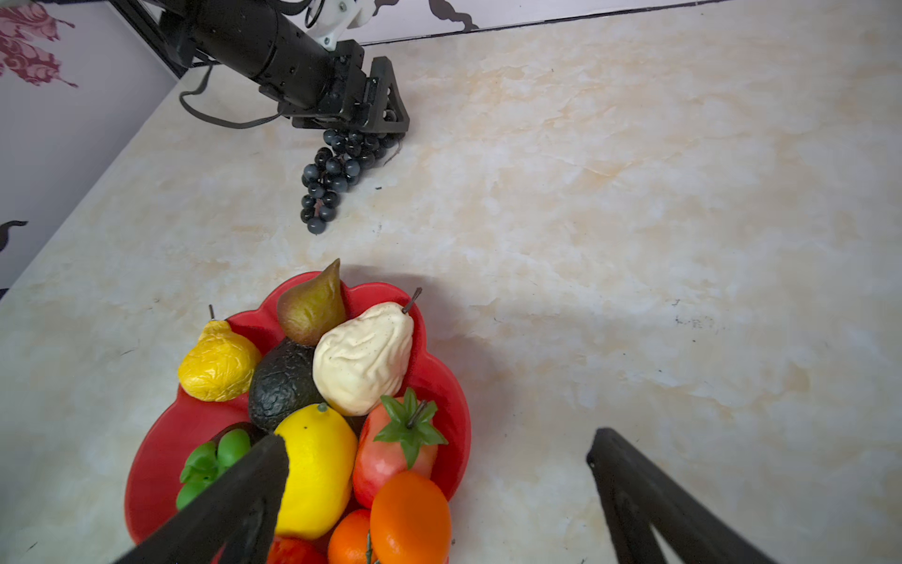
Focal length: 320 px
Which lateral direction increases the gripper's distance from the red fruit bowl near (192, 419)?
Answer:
right
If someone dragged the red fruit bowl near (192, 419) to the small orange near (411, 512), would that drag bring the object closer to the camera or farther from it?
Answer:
closer
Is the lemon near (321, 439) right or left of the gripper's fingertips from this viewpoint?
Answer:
left
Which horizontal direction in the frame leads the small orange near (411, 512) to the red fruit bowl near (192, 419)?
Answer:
left
